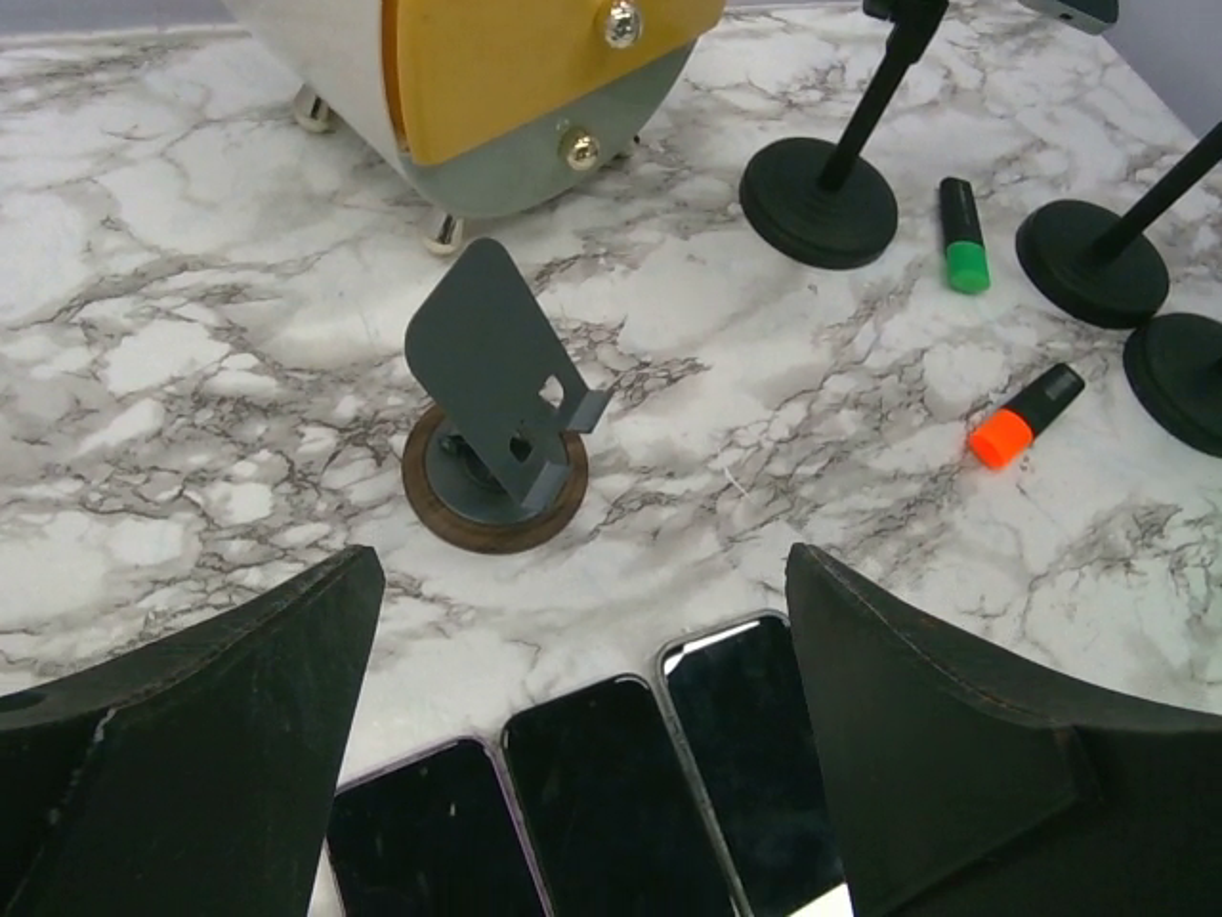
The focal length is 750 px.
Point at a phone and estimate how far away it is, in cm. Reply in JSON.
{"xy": [621, 841], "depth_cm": 30.8}
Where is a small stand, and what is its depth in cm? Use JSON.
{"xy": [493, 457], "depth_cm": 30.4}
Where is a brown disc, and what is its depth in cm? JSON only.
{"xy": [472, 535], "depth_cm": 36.3}
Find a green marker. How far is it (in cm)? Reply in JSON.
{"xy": [961, 220], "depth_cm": 52.5}
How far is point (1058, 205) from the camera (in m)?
0.553
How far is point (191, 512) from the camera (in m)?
0.347
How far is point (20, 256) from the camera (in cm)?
39.2
